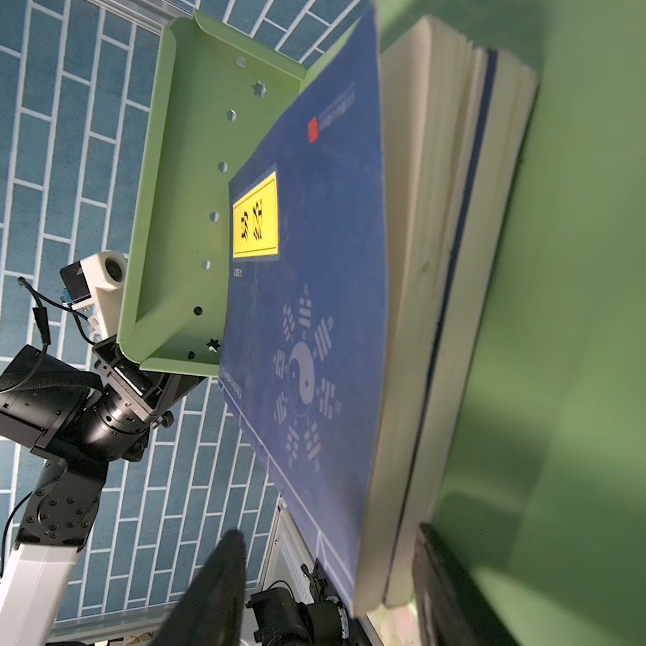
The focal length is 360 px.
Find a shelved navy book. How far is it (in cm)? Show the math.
Pixel: (355, 270)
Endpoints: (291, 515), (406, 34)
Size in pixels = sqrt((406 - 291)**2 + (515 - 34)**2) = 495 px
Physical size ~ 13.3 cm
Depth = focal length * physical size / size in pixels = 360 * 13.3 / 495 = 9.7 cm
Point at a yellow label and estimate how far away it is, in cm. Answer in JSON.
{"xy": [254, 211], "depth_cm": 18.0}
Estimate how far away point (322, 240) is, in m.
0.109
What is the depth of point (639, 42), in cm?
7.0
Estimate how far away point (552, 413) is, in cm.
7.7
